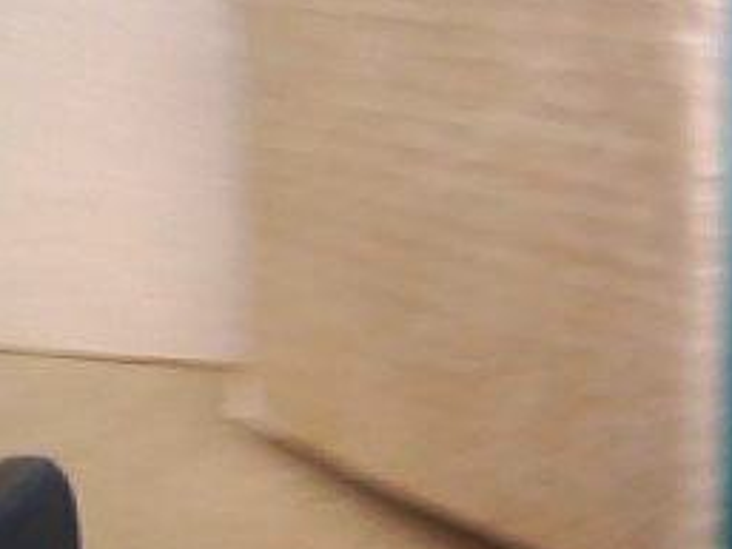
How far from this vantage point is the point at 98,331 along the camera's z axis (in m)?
0.281

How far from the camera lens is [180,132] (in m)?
0.274

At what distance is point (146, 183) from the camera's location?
27.6cm

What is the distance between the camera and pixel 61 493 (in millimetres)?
121

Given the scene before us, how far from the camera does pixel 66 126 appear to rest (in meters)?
0.278

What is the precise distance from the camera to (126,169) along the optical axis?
27.7 cm

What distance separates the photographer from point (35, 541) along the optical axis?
11.5cm

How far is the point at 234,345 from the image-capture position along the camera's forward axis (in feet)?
0.902
